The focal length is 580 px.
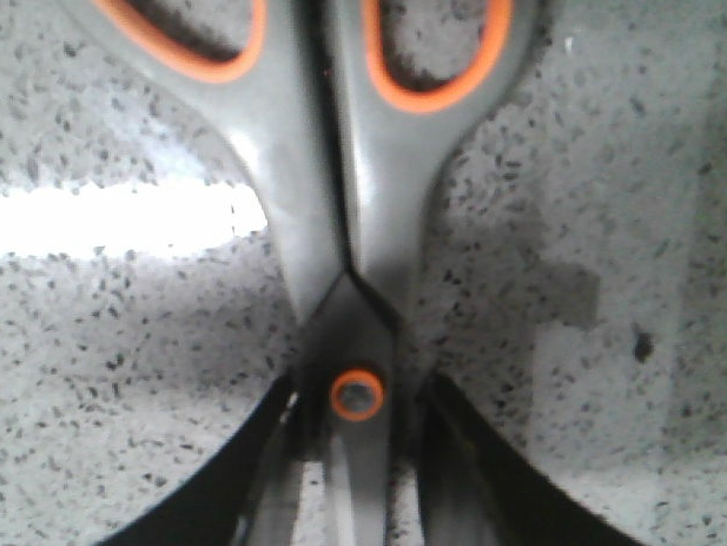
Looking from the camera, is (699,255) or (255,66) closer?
(255,66)

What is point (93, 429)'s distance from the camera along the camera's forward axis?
0.413 feet

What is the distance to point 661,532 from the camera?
0.448ft

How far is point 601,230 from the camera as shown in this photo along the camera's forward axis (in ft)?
0.373

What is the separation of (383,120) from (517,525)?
0.209 feet

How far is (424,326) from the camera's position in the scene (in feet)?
0.393

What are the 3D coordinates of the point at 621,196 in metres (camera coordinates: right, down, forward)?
(0.050, -0.015, 0.112)

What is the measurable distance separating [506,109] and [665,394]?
71 mm

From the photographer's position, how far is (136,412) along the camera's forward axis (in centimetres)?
12.5

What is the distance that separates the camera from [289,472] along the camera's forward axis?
10.1 centimetres

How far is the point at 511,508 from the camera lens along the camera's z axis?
0.239 ft

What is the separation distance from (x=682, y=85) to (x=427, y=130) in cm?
5.0

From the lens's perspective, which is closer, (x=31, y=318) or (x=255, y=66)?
(x=255, y=66)

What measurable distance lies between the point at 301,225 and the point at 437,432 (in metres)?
0.043

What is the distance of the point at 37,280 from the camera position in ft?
0.378

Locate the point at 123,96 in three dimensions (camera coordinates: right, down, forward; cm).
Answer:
(-4.3, -3.2, 10.5)

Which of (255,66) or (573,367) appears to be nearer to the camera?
(255,66)

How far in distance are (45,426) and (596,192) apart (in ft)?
0.406

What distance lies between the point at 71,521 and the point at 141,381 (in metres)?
0.040

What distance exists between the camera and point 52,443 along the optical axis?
5.00 inches

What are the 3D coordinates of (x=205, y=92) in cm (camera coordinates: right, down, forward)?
(-2.6, -3.0, 9.6)
